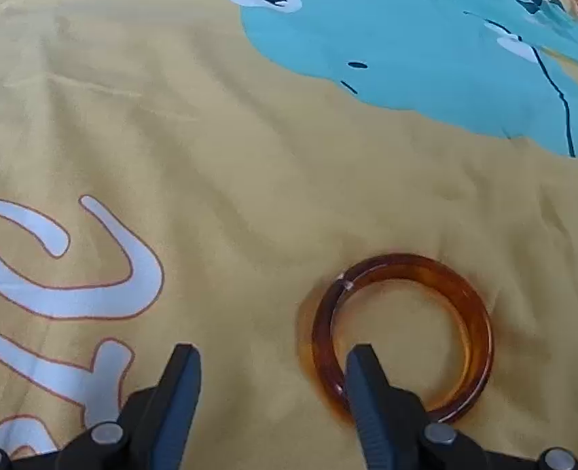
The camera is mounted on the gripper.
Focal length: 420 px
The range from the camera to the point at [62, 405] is 121 millimeters.
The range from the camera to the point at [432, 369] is 149 millimeters.
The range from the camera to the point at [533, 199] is 203 millimeters.
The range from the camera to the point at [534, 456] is 126 millimeters.
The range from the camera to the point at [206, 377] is 140 millimeters.
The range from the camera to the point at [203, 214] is 183 millimeters.
